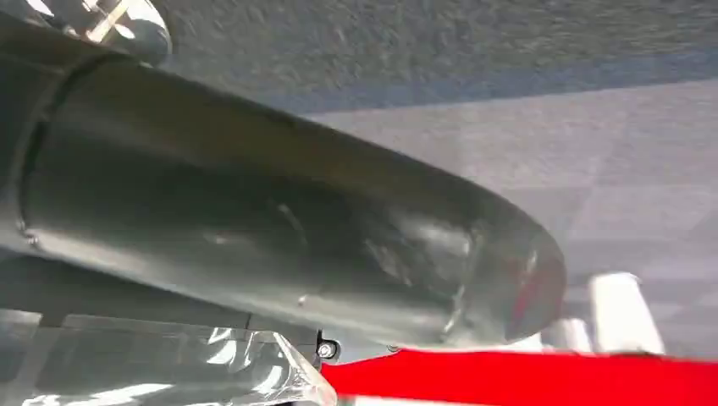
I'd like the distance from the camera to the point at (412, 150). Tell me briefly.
45.7 in from the camera.
